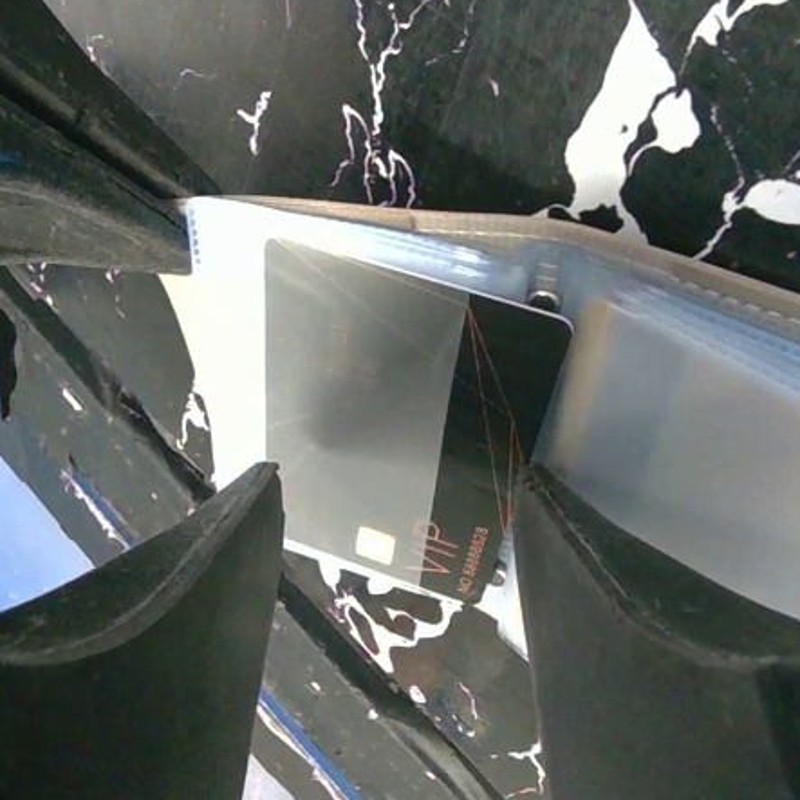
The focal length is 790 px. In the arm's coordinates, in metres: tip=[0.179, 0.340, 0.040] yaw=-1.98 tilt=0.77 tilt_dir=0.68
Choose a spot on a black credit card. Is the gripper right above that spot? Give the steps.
Black credit card: at (412, 365)
Going straight down, the gripper lands at: (423, 454)
Error right in the picture: about -0.001 m
Error up in the picture: about 0.020 m
Picture right, in the arm's axes = (cos(yaw), sin(yaw)) = (cos(-1.98), sin(-1.98)) = (-0.398, -0.917)
Picture up, in the arm's axes = (-sin(yaw), cos(yaw)) = (0.917, -0.398)
Move = error right * picture right + error up * picture up = -0.001 * (-0.398, -0.917) + 0.020 * (0.917, -0.398) = (0.019, -0.007) m
Target = tip + move = (0.179, 0.340) + (0.019, -0.007) = (0.198, 0.333) m
Length of the move = sqrt(0.019^2 + (-0.007)^2) = 0.02025 m
Lined up (within 0.02 m)? 0.02025 >= 0.02, so no
